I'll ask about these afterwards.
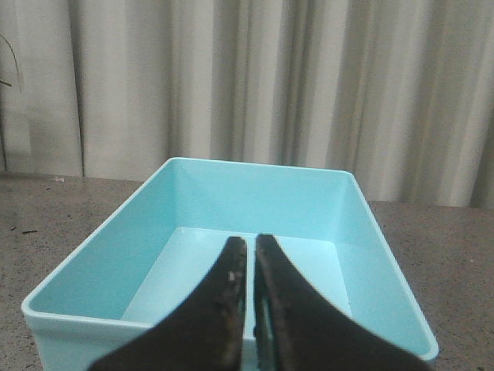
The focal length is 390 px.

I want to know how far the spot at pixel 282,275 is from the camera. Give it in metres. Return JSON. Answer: {"result_m": 0.088}
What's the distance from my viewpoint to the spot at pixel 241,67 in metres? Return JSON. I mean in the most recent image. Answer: {"result_m": 0.665}
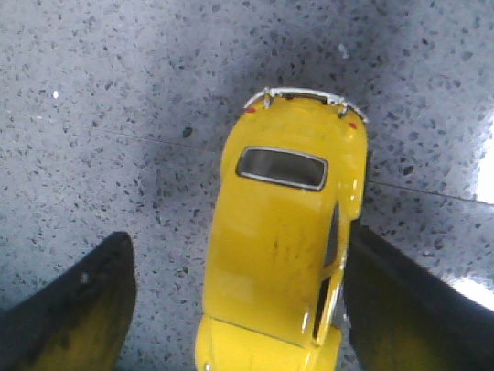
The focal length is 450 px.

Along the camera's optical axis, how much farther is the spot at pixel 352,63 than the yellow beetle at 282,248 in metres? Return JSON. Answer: {"result_m": 0.024}
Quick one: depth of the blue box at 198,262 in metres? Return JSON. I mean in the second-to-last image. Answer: {"result_m": 0.462}
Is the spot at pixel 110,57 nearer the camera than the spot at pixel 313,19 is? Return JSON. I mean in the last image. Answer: {"result": false}
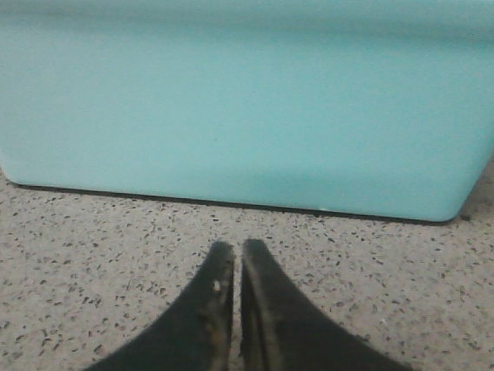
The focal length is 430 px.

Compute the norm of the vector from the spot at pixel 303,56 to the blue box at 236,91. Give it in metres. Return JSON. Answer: {"result_m": 0.029}
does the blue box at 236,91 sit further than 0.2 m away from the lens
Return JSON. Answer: {"result": false}
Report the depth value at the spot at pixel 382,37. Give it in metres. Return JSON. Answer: {"result_m": 0.147}
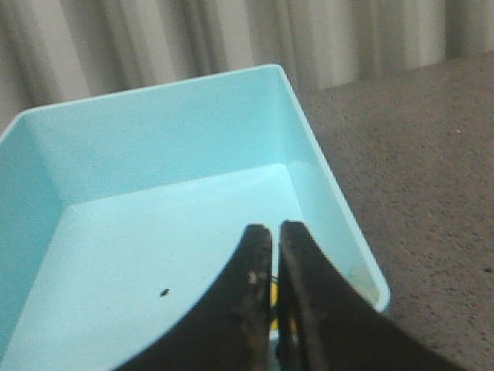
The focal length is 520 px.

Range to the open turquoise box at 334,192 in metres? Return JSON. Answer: {"result_m": 0.279}
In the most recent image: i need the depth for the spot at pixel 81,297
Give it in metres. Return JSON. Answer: {"result_m": 0.399}
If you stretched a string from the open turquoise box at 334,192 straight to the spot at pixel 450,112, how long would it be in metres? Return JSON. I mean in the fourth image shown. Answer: {"result_m": 0.344}
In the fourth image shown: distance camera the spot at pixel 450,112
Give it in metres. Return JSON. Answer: {"result_m": 0.562}
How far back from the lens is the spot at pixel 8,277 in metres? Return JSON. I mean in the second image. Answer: {"result_m": 0.207}
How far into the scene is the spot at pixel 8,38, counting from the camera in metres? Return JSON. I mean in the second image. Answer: {"result_m": 0.188}
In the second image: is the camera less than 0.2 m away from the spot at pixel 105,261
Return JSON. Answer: {"result": true}
